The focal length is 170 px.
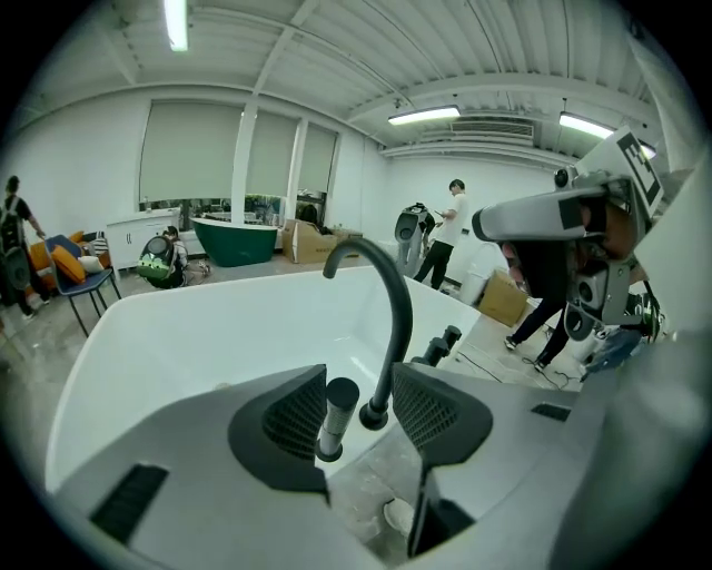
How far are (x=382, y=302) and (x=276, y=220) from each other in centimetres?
279.2

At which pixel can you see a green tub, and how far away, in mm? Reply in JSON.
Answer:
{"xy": [234, 239], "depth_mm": 1841}

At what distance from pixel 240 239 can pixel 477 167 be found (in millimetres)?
4021

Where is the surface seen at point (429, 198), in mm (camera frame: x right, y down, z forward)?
(1494, -1772, 3112)

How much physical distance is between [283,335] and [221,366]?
0.33m

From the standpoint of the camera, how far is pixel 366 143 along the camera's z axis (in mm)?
3028

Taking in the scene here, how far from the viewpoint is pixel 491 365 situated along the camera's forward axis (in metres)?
1.10

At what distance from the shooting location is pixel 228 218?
230.3 cm

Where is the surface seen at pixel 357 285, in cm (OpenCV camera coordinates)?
(-0.1, 0.9, 104.5)

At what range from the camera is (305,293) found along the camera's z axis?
825mm

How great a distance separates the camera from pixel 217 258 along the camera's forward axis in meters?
1.86

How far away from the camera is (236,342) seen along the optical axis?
63.6 cm

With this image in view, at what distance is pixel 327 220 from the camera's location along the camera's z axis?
3.40 meters

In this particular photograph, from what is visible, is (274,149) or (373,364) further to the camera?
(274,149)

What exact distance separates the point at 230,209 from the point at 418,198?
142.21 inches

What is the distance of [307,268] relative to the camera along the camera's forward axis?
2.44 metres

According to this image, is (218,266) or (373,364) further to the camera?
(218,266)
